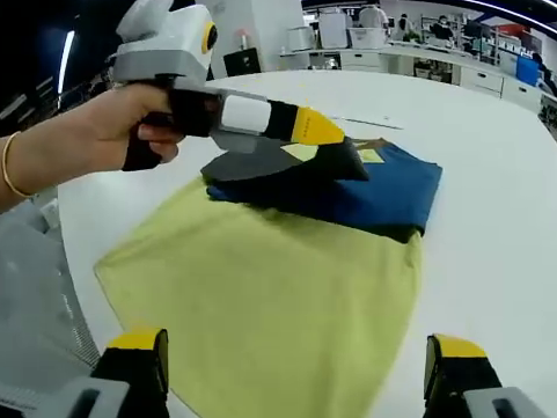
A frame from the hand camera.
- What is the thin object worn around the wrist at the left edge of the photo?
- A gold-coloured bracelet
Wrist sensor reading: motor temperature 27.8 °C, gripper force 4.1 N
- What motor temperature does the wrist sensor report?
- 27.8 °C
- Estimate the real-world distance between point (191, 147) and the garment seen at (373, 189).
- approx. 0.418 m
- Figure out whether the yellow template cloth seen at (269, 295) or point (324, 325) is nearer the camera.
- point (324, 325)
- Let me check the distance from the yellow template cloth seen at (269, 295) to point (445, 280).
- approx. 0.164 m
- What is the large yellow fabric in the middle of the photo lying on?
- The yellow fabric is lying on a white table.
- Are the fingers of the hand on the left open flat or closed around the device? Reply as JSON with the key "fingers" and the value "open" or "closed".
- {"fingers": "closed"}
